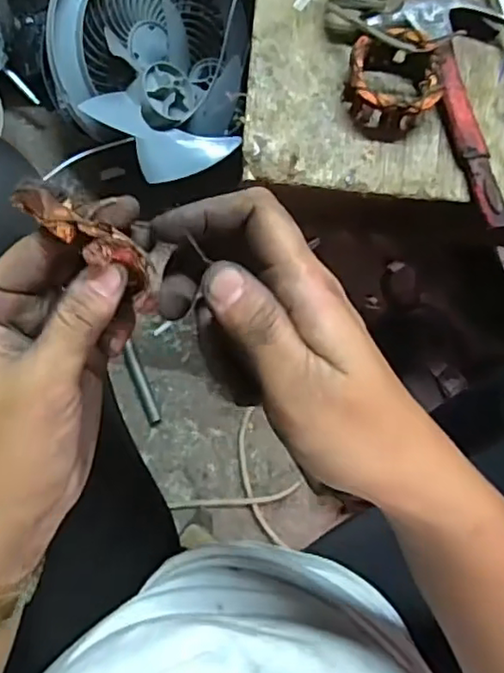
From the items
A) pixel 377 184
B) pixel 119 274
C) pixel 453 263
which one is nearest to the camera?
pixel 119 274

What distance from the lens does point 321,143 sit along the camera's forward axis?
454mm

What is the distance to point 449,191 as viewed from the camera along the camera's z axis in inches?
18.19

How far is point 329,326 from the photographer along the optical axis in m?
0.223

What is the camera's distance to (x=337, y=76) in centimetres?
45.8

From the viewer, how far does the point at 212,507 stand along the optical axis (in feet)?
2.483

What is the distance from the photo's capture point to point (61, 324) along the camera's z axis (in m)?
0.224

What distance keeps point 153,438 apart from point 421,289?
1.221ft

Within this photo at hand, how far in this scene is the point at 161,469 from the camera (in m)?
0.746

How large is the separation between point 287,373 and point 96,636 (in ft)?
0.732

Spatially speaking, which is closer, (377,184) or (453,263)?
(377,184)

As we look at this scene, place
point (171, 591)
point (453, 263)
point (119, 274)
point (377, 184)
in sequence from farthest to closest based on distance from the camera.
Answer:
point (453, 263)
point (377, 184)
point (171, 591)
point (119, 274)

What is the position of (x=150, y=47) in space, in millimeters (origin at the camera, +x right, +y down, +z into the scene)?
(-118, -339, 677)

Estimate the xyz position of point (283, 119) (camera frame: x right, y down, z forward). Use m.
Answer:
(0.023, -0.165, 0.452)

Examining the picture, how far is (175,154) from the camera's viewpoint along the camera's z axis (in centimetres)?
65.4

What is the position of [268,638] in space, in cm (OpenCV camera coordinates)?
(0.6, 14.9, 34.6)

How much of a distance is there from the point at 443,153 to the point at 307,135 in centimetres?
10.2

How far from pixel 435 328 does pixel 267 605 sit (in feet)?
1.470

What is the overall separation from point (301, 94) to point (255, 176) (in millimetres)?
74

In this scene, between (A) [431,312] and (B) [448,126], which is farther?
(A) [431,312]

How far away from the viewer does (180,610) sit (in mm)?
366

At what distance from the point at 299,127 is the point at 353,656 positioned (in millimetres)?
334

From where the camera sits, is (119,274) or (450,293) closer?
(119,274)
